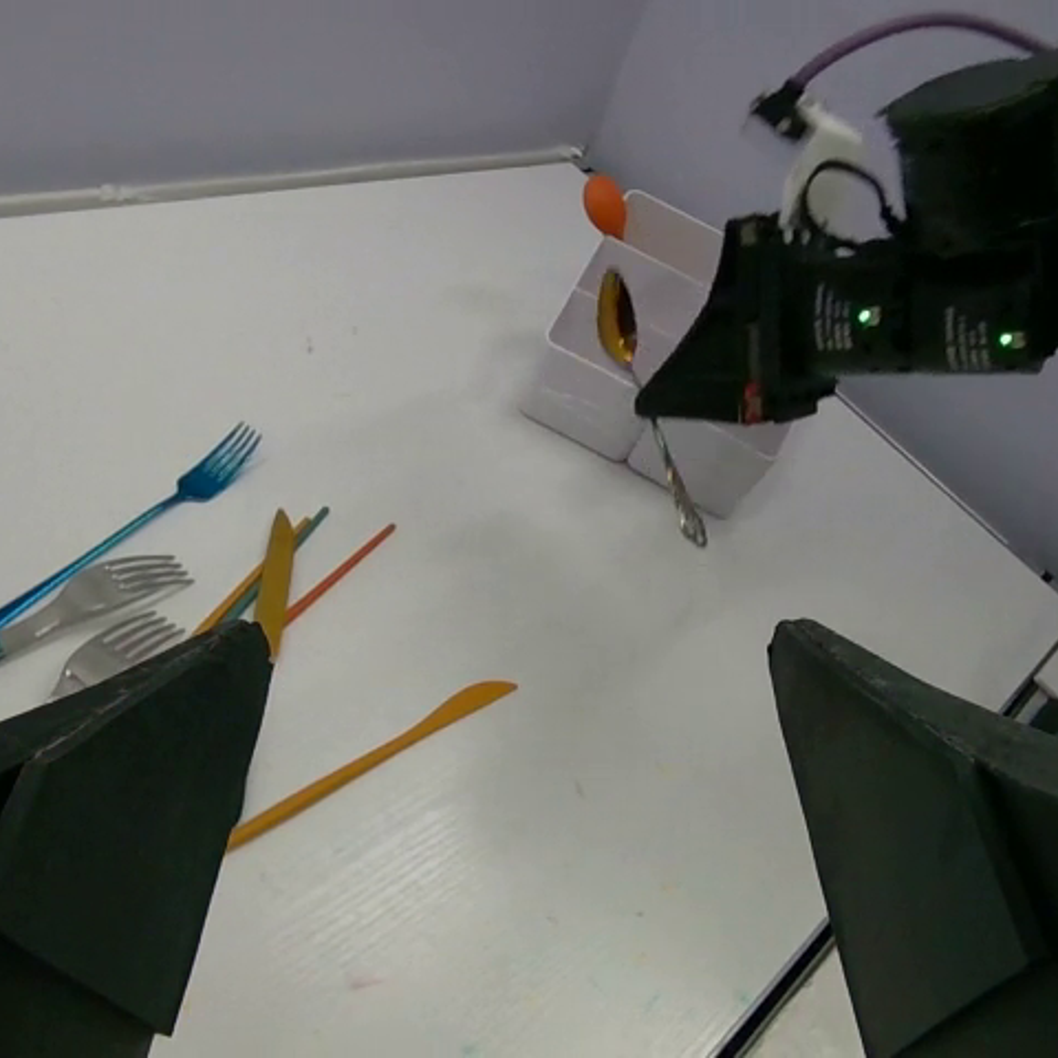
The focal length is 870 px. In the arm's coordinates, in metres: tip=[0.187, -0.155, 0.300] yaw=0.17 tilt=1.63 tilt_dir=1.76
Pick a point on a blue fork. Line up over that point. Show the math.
Blue fork: pixel (203, 483)
Going straight down, the gripper lands at: (310, 1036)
Offset right in the picture ≈ -0.116 m
Offset up in the picture ≈ 0.285 m
Picture right, in the arm's axes = (cos(yaw), sin(yaw)) = (cos(0.17), sin(0.17)) = (0.986, 0.169)
Picture up, in the arm's axes = (-sin(yaw), cos(yaw)) = (-0.169, 0.986)
Move = offset right * picture right + offset up * picture up = -0.116 * (0.986, 0.169) + 0.285 * (-0.169, 0.986) = (-0.163, 0.261) m
Goal = tip + move = (0.187, -0.155) + (-0.163, 0.261) = (0.024, 0.106) m
Distance to move = sqrt((-0.163)^2 + 0.261^2) = 0.308 m
Lined up to begin with (within 0.02 m)? 0.308 >= 0.02, so no
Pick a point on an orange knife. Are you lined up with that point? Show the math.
Orange knife: pixel (272, 605)
Going straight down, the gripper lands at: (310, 1036)
Offset right in the picture ≈ -0.060 m
Offset up in the picture ≈ 0.207 m
Picture right, in the arm's axes = (cos(yaw), sin(yaw)) = (cos(0.17), sin(0.17)) = (0.986, 0.169)
Picture up, in the arm's axes = (-sin(yaw), cos(yaw)) = (-0.169, 0.986)
Move = offset right * picture right + offset up * picture up = -0.060 * (0.986, 0.169) + 0.207 * (-0.169, 0.986) = (-0.094, 0.194) m
Goal = tip + move = (0.187, -0.155) + (-0.094, 0.194) = (0.093, 0.039) m
Distance to move = sqrt((-0.094)^2 + 0.194^2) = 0.216 m
Lined up (within 0.02 m)? 0.216 >= 0.02, so no
